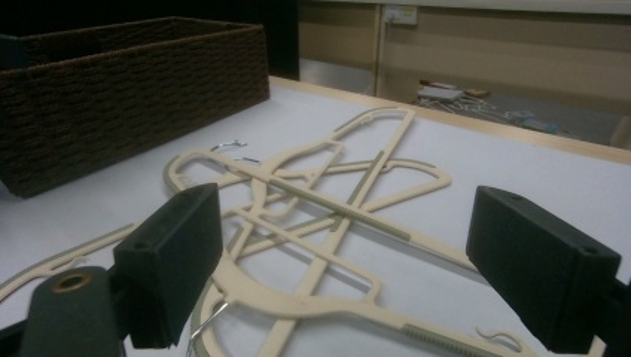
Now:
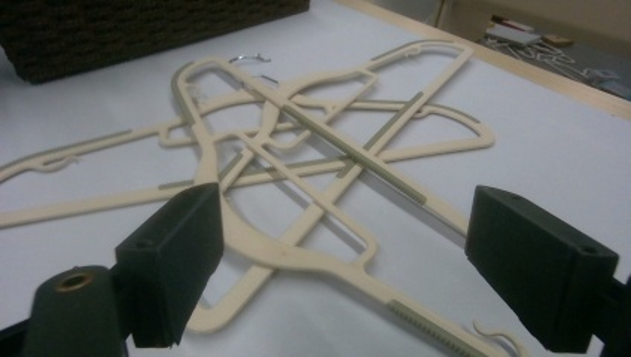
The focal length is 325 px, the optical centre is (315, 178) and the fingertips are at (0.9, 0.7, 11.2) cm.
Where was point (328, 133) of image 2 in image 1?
[313, 196]
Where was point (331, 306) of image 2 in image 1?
[354, 342]
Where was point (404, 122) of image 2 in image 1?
[374, 177]
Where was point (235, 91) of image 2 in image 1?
[222, 175]
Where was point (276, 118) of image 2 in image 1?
[265, 191]
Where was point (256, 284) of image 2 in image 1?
[284, 336]
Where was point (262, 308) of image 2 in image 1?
out of view
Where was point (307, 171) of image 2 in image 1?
[303, 232]
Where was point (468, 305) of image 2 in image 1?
[468, 316]
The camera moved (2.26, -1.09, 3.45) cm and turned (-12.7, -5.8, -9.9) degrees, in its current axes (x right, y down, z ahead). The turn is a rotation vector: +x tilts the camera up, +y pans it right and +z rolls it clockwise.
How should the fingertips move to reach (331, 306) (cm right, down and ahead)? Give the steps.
Match in image 1: (354, 342)
Lens distortion: small
Without the rotation = (354, 342) rotated by (12.7, 5.8, 9.9) degrees = (362, 268)
Shift in y = 268 - 306 = -38 px
Pixels from centre = 268 - 178 = 90 px
Depth = (focal length · move down - pixels from centre · move ahead) / shift = (325 · (-1.09) - 90 · 3.45) / (-38) = (-354.25 - 310.5) / (-38) = -664.75 / (-38) = 17.5 cm
Right of the camera = (x - centre x) · depth / focal length = (331 - 315) · 17.5 / 325 = 0.9 cm
Down from the camera = (y - centre y) · depth / focal length = (306 - 178) · 17.5 / 325 = 6.9 cm
From the fingertips = (right, down, depth) - fingertips = (0.9, 6.9, 17.5) - (0.9, 0.7, 11.2) = (0.0, 6.2, 6.3) cm
Between the fingers? no
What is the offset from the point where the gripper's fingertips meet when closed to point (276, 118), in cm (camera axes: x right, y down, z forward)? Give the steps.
Match in image 1: (265, 191)
Lens distortion: small
Without the rotation = (265, 191) rotated by (12.7, 5.8, 9.9) degrees = (302, 113)
Shift in x = 302 - 276 = 26 px
Pixels from centre = 302 - 315 = -13 px
Depth = (focal length · move right - pixels from centre · move ahead) / shift = (325 · 2.26 - (-13) · 3.45) / 26 = (734.5 - (-44.85)) / 26 = 779.35 / 26 = 30.0 cm
Right of the camera = (x - centre x) · depth / focal length = (276 - 315) · 30.0 / 325 = -3.6 cm
Down from the camera = (y - centre y) · depth / focal length = (118 - 178) · 30.0 / 325 = -5.5 cm
From the fingertips = (right, down, depth) - fingertips = (-3.6, -5.5, 30.0) - (0.9, 0.7, 11.2) = (-4.5, -6.2, 18.8) cm
Between the fingers? no
